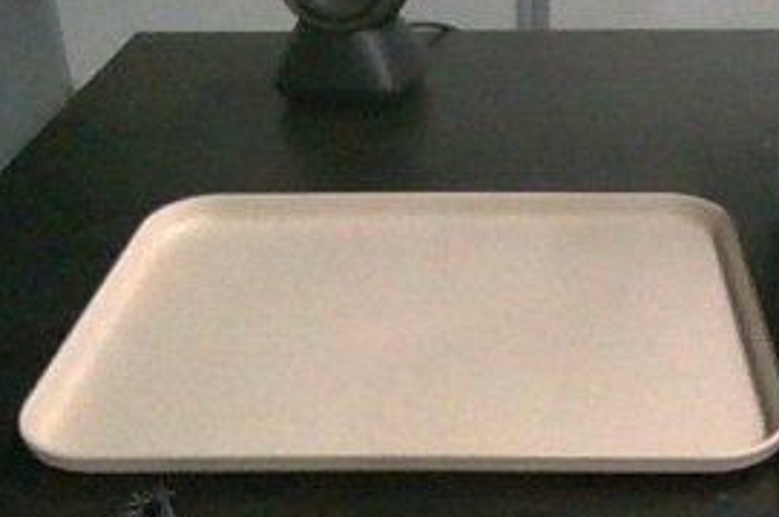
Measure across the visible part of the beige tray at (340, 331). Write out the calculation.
True span ≈ 29.9 cm
Edges: (73, 331), (766, 331)
Span in pixels = 766 - 73 = 693 px
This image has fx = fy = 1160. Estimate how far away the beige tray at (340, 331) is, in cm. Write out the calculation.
Distance from the camera = focal length × true span / span in pixels = 1160 × 29.9 / 693 = 50.0 cm
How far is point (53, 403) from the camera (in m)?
0.462
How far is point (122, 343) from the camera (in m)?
0.508
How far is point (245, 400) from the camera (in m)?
0.472
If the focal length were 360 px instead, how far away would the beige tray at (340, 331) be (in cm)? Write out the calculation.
Distance from the camera = focal length × true span / span in pixels = 360 × 29.9 / 693 = 15.5 cm
